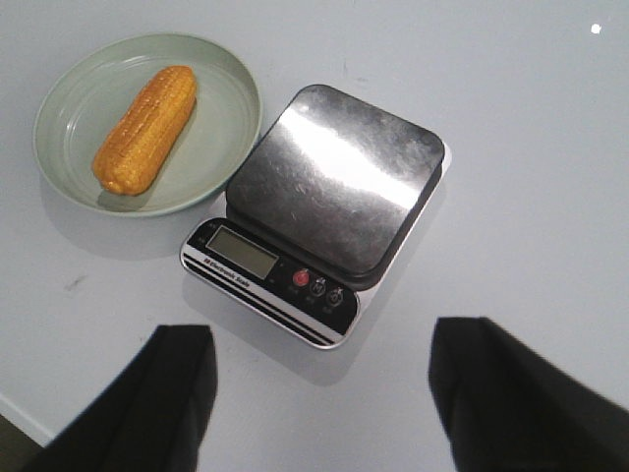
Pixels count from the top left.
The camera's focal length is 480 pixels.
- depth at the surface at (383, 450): 327 mm
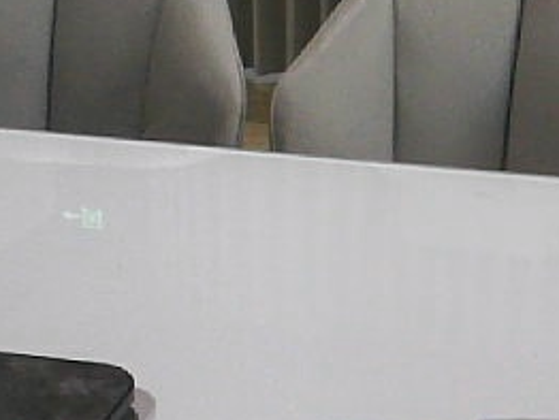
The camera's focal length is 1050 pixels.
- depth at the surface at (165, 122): 1177 mm
